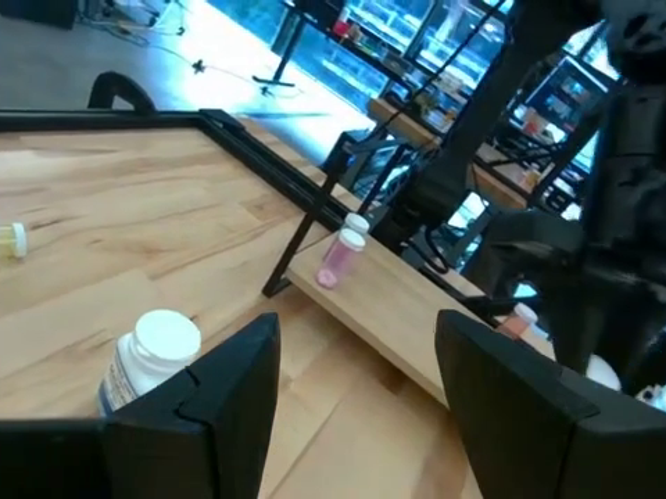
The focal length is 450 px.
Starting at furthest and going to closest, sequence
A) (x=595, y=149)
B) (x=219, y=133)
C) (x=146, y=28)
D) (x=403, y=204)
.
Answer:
(x=146, y=28)
(x=219, y=133)
(x=403, y=204)
(x=595, y=149)

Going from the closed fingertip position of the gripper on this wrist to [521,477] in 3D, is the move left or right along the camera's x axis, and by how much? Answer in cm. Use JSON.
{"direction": "right", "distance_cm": 2.3}

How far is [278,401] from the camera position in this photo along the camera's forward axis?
37.5 centimetres

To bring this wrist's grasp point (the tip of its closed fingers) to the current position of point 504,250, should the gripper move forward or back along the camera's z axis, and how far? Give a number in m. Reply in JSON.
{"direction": "forward", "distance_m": 0.210}

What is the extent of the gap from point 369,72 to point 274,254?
3.906 metres

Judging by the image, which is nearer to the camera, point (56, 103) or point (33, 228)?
point (33, 228)

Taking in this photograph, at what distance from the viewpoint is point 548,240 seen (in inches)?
10.86

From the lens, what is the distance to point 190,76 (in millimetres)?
3474

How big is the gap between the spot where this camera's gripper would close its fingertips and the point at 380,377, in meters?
0.381

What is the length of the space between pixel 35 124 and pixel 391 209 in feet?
1.487

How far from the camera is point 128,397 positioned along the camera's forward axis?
10.09 inches

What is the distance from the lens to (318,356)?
44.5 centimetres

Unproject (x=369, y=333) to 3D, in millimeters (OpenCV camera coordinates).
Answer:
(36, 82, 444)

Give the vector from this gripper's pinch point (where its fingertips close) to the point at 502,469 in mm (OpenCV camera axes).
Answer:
(23, 17, -34)

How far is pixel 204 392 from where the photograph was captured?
0.065m

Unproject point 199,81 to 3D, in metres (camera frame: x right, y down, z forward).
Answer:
(-1.031, -1.295, 3.421)

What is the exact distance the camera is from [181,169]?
0.597 meters

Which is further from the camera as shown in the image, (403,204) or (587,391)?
(403,204)

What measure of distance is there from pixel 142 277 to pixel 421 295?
323 mm

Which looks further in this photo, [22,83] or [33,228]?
[22,83]

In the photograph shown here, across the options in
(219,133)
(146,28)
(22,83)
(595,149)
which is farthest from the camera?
(146,28)

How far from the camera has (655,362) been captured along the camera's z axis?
55.0 centimetres

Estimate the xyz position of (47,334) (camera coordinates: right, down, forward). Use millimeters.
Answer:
(-204, 61, 312)

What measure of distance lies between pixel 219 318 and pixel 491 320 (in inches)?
14.92

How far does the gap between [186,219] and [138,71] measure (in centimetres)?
304.4

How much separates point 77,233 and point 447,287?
498 millimetres

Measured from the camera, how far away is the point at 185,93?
3.163 metres
